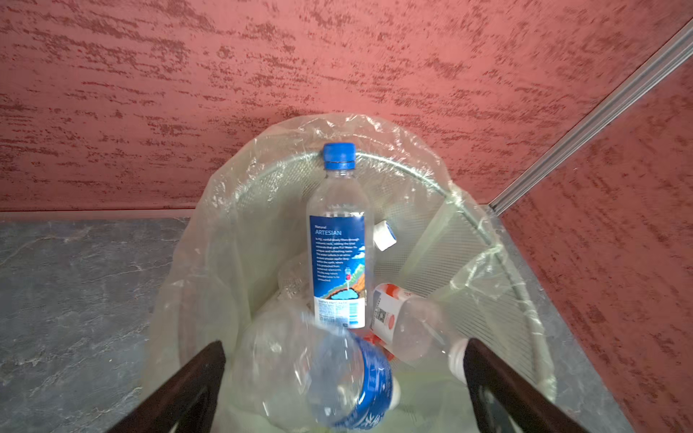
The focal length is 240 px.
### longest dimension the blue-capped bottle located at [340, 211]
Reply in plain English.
End to end, the blue-capped bottle located at [340, 211] spans about 156 millimetres.

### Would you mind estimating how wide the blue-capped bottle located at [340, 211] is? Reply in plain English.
The blue-capped bottle located at [340, 211] measures 58 millimetres across.

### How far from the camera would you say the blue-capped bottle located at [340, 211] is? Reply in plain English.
Seen from the camera, the blue-capped bottle located at [340, 211] lies at a depth of 209 millimetres.

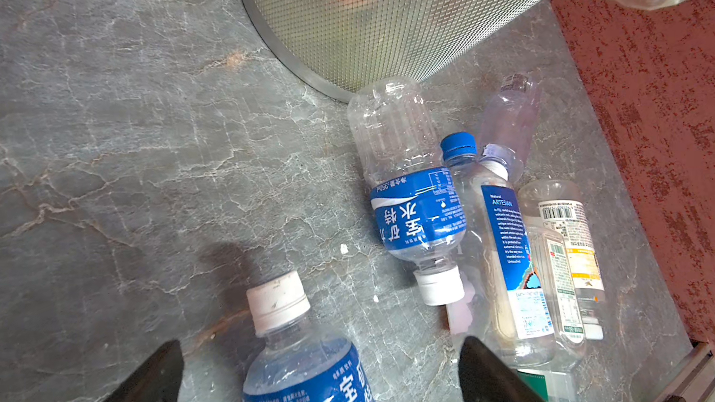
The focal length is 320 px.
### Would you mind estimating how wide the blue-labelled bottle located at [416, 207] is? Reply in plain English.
The blue-labelled bottle located at [416, 207] measures 60 millimetres across.

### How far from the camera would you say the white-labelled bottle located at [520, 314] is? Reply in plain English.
Seen from the camera, the white-labelled bottle located at [520, 314] lies at a depth of 223 millimetres.

